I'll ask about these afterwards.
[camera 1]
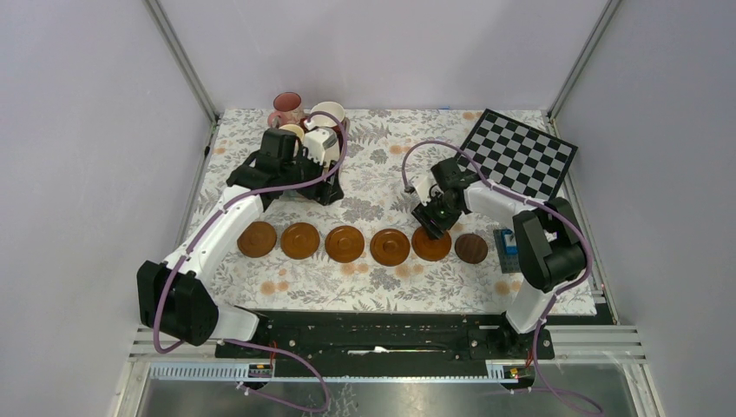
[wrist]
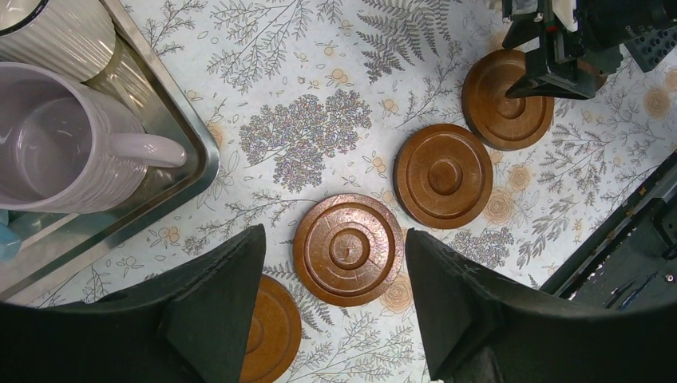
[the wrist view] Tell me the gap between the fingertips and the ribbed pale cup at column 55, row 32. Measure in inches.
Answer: Approx. 9.3 inches.
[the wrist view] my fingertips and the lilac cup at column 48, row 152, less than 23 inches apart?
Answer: Yes.
